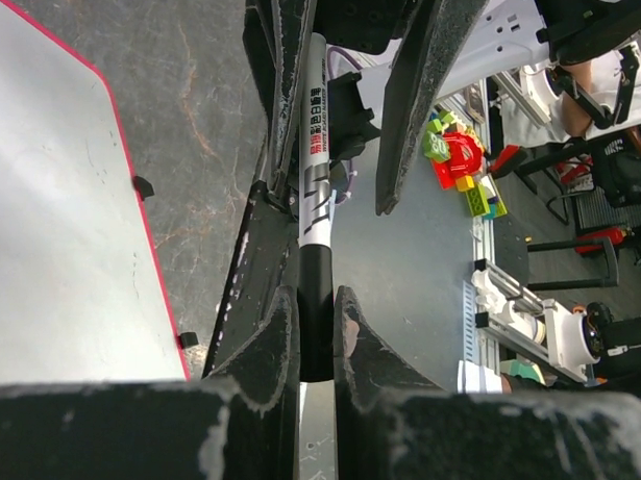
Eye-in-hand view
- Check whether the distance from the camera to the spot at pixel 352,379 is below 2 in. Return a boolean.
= false
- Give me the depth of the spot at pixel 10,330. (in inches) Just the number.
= 9.0
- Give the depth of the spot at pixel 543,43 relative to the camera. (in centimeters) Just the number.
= 42.8
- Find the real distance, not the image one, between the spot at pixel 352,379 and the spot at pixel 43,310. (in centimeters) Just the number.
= 24.6
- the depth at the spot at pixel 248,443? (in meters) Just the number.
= 0.046
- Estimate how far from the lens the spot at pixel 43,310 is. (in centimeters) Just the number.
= 25.7
